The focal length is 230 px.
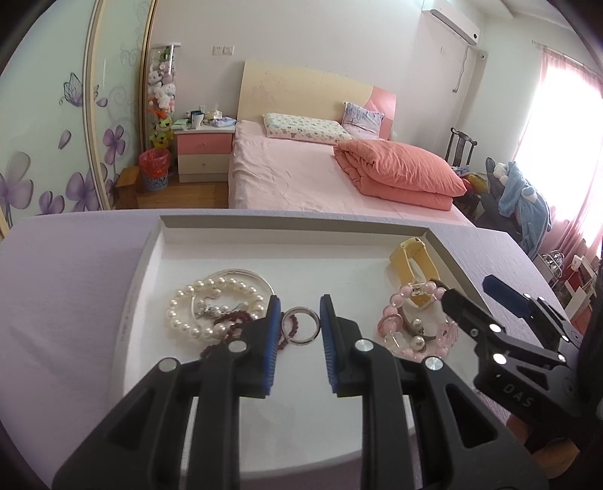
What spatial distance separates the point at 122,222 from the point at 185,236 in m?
0.11

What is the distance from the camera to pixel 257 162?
1145mm

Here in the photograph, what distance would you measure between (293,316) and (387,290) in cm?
10.6

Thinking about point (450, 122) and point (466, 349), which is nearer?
point (466, 349)

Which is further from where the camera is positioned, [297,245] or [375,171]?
[375,171]

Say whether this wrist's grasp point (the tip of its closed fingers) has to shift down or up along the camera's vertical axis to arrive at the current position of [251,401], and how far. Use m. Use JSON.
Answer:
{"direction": "down", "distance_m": 0.067}

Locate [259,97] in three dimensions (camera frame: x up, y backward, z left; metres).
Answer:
(1.240, -1.618, 0.343)

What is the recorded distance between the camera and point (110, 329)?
130mm

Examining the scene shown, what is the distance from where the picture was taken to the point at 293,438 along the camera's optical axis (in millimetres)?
110

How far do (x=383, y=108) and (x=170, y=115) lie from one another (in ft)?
6.39

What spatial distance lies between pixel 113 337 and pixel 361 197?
109.8cm

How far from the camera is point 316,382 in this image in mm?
144

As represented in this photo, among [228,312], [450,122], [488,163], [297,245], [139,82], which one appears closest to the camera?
[228,312]

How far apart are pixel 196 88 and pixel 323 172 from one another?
137.9cm

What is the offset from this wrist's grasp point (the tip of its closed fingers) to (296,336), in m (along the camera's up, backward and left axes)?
(-0.035, -0.040, 0.003)

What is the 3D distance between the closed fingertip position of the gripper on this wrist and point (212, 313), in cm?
7.6

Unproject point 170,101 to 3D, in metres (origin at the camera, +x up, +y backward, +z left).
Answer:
(1.146, -1.349, 1.029)

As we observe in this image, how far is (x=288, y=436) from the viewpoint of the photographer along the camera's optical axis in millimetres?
110

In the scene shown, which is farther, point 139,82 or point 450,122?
point 450,122

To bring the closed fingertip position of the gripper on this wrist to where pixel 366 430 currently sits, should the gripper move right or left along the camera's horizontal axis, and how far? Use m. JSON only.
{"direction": "right", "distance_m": 0.018}

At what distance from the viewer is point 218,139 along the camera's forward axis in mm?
1529

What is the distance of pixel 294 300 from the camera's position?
19.5 centimetres

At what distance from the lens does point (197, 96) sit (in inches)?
59.58

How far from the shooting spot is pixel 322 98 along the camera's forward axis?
1.74 meters

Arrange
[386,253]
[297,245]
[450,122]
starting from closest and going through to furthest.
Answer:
[297,245]
[386,253]
[450,122]

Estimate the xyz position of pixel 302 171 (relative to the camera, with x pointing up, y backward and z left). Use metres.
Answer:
(0.388, -1.160, -0.007)

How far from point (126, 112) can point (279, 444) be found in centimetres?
199.6
